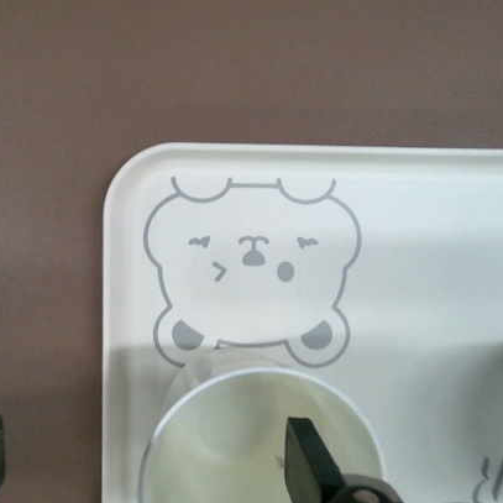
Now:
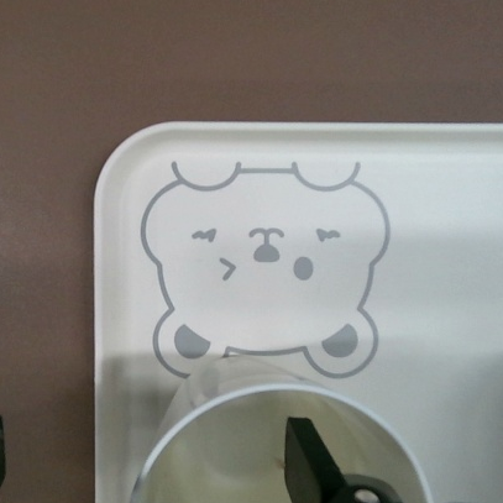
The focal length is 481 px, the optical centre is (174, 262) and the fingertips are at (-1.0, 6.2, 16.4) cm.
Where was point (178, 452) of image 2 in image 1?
[175, 433]
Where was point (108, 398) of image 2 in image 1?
[113, 385]
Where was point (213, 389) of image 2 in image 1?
[207, 375]
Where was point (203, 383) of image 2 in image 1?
[197, 372]
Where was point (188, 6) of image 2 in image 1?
[188, 39]
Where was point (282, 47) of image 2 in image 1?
[270, 77]
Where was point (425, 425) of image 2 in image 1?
[388, 409]
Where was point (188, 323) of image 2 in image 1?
[184, 318]
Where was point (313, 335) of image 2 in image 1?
[293, 330]
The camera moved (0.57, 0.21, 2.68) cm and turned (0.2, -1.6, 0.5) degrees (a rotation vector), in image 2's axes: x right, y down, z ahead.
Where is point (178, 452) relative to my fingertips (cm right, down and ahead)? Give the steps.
In image 1: (175, 433)
Lens distortion: small, but there's too little parallax to triangulate reliably
Depth ≈ 19.6 cm
Right of the camera = (x - centre x) × depth / focal length = (178 - 174) × 19.6 / 481 = 0.2 cm
Down from the camera = (y - centre y) × depth / focal length = (452 - 262) × 19.6 / 481 = 7.7 cm
Offset = (right, down, depth) - fingertips = (0.2, 7.7, 19.6) - (-1.0, 6.2, 16.4) = (1.2, 1.5, 3.2) cm
Between the fingers? no
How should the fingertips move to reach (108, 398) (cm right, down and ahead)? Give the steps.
In image 1: (113, 385)
Lens distortion: small
With the camera's turn undone = (113, 385) rotated by (-0.2, 1.6, -0.5) degrees = (128, 387)
Parallax in x = 128 - 108 = 20 px
Pixels from centre = 128 - 174 = -46 px
Depth = (focal length × move right - pixels from centre × move ahead) / parallax = (481 × 0.57 - (-46) × 2.68) / 20 = (274.17 - (-123.28)) / 20 = 397.45 / 20 = 19.9 cm
Right of the camera = (x - centre x) × depth / focal length = (108 - 174) × 19.9 / 481 = -2.7 cm
Down from the camera = (y - centre y) × depth / focal length = (398 - 262) × 19.9 / 481 = 5.6 cm
Offset = (right, down, depth) - fingertips = (-2.7, 5.6, 19.9) - (-1.0, 6.2, 16.4) = (-1.7, -0.6, 3.5) cm
Between the fingers? no
